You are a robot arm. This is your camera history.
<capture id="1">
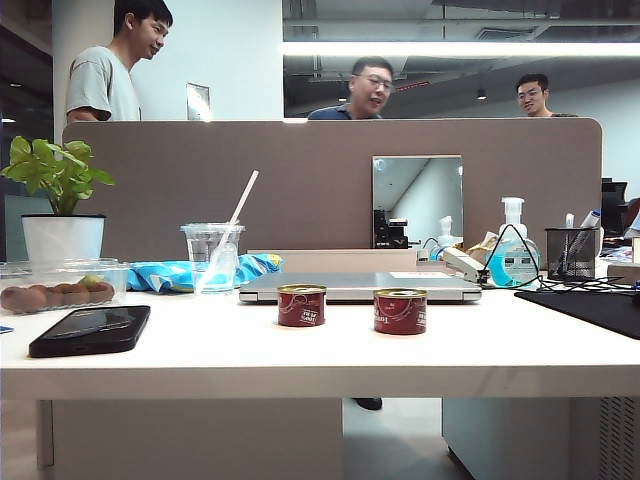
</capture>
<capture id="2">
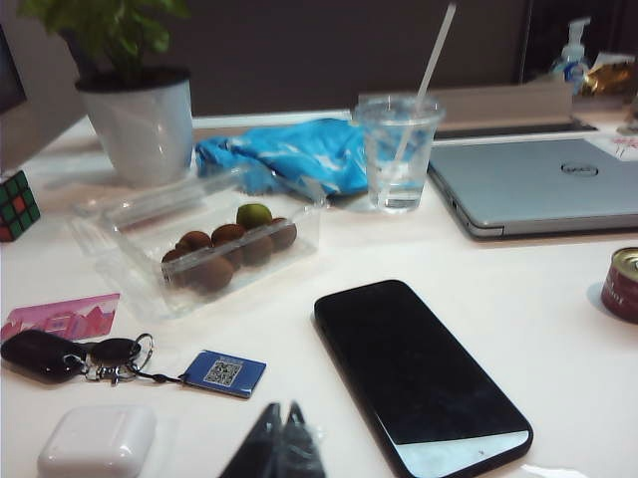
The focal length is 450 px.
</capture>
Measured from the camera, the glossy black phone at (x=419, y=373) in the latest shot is 29.0 centimetres away.
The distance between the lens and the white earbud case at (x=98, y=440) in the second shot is 24.4 centimetres.
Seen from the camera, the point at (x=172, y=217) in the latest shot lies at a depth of 51.3 centimetres.
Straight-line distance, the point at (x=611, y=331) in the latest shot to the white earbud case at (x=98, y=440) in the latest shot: 34.5 centimetres.
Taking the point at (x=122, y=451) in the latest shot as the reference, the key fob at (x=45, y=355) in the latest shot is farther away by 7.3 centimetres.
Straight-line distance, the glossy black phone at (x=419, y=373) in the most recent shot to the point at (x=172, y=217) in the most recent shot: 34.1 centimetres.
